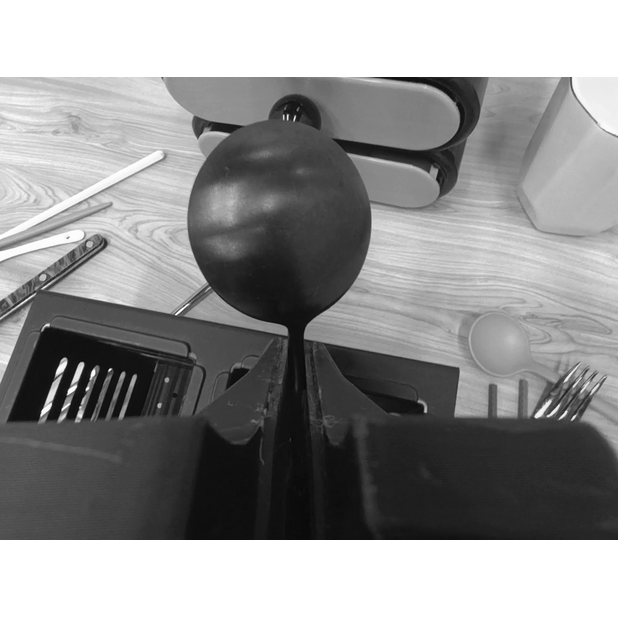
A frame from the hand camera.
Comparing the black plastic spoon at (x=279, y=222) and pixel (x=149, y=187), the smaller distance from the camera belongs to the black plastic spoon at (x=279, y=222).
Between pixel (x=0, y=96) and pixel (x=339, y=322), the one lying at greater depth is pixel (x=0, y=96).
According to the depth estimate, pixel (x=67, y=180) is 37.1 centimetres from the camera.
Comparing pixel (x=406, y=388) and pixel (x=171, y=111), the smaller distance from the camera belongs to pixel (x=406, y=388).
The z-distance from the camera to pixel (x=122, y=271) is 33.6 centimetres.
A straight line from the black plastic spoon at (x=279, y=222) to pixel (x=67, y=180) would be 35.7 centimetres long.
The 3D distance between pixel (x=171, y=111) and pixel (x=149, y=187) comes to 8.0 centimetres.
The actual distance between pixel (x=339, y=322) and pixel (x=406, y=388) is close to 14.8 centimetres.
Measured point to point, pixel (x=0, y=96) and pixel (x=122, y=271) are 26.0 centimetres apart.
